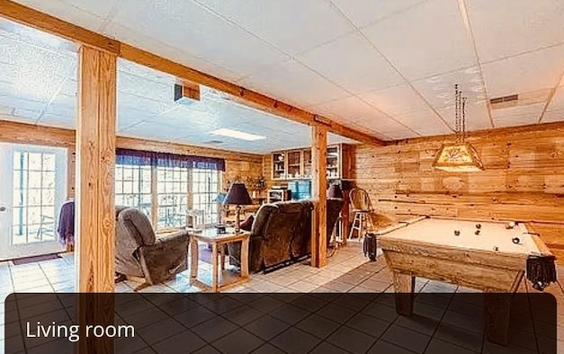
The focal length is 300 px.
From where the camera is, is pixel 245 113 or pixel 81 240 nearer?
pixel 81 240

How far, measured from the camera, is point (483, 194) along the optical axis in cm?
551

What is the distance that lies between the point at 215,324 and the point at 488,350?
225 centimetres

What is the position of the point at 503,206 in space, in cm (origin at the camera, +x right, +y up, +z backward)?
(390, -52, -530)

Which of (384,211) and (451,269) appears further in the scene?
(384,211)

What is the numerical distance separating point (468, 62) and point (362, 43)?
1.06 m

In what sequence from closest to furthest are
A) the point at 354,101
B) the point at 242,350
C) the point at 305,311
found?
the point at 242,350 → the point at 305,311 → the point at 354,101

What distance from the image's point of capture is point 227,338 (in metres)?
2.49

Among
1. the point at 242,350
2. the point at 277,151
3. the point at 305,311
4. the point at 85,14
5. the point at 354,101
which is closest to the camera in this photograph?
the point at 85,14

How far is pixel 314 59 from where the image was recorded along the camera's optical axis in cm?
258

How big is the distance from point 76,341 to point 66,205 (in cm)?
331

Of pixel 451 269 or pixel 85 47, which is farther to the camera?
pixel 451 269

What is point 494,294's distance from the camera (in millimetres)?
2448

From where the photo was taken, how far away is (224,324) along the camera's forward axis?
2.72m

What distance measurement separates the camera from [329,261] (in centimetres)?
489

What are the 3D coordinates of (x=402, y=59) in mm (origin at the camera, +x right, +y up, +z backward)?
(1033, 1006, -2576)

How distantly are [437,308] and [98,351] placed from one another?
3.12 m

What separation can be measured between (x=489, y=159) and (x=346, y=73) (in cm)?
412

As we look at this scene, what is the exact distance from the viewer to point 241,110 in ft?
14.0

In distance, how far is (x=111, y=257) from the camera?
214 centimetres

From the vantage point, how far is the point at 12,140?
4.87 meters

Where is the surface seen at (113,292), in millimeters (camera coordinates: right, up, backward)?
(-1222, -840, -2168)

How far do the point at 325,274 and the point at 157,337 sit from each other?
2.40 metres
